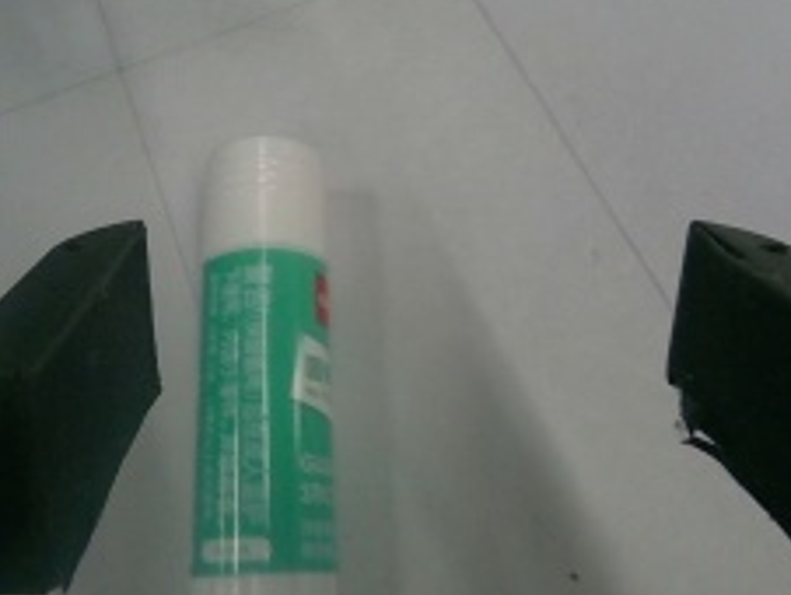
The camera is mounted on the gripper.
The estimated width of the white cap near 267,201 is 24 mm.
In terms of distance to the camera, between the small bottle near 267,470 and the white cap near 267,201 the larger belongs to the white cap.
